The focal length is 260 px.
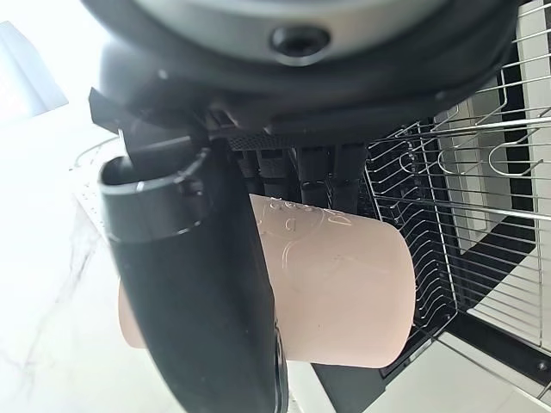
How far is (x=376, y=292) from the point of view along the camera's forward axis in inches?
4.12

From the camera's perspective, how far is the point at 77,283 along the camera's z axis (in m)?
0.70

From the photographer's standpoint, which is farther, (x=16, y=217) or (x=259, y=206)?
(x=16, y=217)

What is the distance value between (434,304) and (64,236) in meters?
0.88

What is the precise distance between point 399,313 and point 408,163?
14.00 inches

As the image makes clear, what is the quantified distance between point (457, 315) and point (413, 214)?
220 mm

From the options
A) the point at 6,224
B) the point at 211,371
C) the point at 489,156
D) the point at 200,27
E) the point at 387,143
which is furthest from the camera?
the point at 6,224

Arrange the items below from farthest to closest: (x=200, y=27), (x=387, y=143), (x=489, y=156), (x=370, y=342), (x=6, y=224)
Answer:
1. (x=6, y=224)
2. (x=489, y=156)
3. (x=387, y=143)
4. (x=370, y=342)
5. (x=200, y=27)

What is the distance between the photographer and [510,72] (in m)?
0.46

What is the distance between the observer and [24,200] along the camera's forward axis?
63.5 cm

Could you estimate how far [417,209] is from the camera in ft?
1.41

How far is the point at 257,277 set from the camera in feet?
0.25

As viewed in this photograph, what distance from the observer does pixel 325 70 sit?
0.154 feet

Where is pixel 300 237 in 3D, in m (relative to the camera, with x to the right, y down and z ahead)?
(0.010, 0.009, 0.104)

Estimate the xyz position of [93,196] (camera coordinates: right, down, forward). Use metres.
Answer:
(-0.476, -0.050, 0.673)

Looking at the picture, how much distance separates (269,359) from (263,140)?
0.07 metres

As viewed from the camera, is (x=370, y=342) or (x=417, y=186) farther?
(x=417, y=186)

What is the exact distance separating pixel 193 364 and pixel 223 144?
5.8 cm

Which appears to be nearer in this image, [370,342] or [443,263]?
[370,342]

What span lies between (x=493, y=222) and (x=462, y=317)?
7.66 inches

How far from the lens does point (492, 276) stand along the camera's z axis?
546mm

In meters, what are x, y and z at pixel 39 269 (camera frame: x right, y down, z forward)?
(-0.615, 0.140, 0.665)

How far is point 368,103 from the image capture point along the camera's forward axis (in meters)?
0.05
